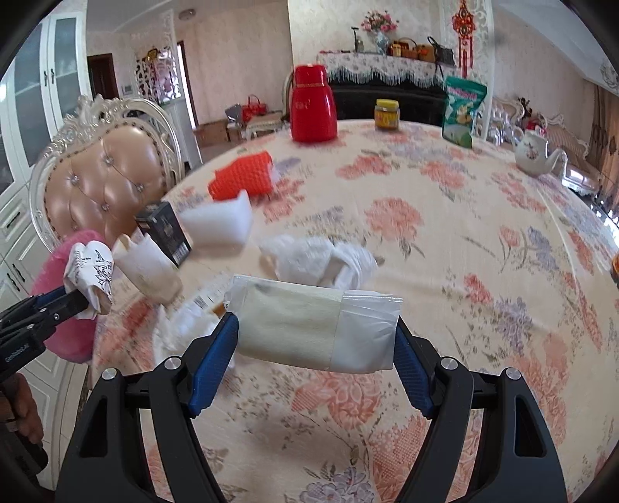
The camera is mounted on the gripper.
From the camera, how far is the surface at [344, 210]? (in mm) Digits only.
358
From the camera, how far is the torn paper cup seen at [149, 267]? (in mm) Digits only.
210
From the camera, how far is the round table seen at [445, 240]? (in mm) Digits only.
295
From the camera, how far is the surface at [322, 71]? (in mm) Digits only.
506
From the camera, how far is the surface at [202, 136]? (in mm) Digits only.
3378
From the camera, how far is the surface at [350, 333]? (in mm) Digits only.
104
